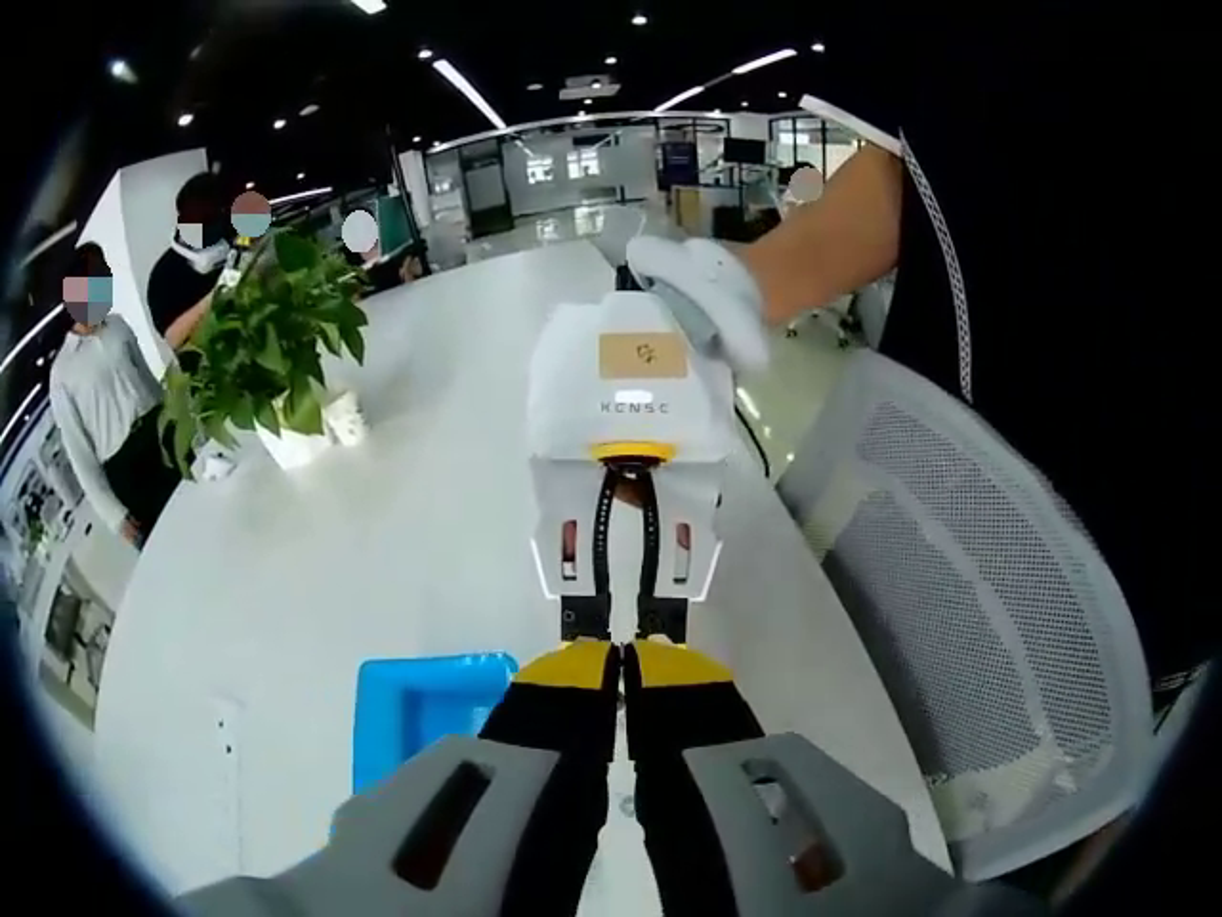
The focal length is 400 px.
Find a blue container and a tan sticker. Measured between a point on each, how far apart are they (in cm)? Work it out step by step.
Blue container: pixel (413, 702), depth: about 23.8 cm
Tan sticker: pixel (638, 354), depth: about 11.5 cm
Difference in the image plane: about 26.9 cm
Depth difference = 23.8 - 11.5 = 12.3 cm
Straight-line distance = sqrt(difference in the image plane^2 + depth difference^2) = sqrt(26.9^2 + 12.3^2) = 29.6 cm
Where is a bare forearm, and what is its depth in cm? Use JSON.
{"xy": [837, 243], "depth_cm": 23.3}
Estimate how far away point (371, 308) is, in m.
1.18
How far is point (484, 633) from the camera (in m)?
0.29
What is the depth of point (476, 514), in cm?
38.7
